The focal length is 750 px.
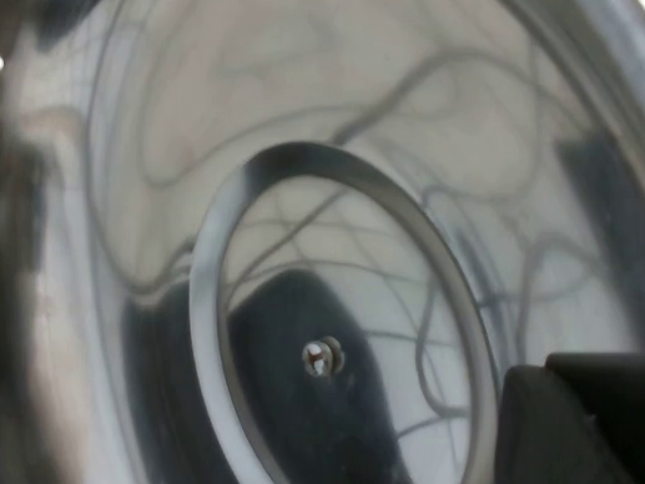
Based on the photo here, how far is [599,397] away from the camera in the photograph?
9.8 centimetres

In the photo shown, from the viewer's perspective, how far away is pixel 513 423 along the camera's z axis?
103mm

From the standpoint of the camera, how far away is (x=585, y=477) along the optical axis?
8.1 centimetres

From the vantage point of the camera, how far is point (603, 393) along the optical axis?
0.10 meters

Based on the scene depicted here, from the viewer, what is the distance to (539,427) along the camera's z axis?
3.64 inches

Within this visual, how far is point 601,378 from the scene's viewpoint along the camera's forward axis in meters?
0.10

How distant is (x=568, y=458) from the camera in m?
0.08

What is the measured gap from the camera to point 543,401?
9.8cm
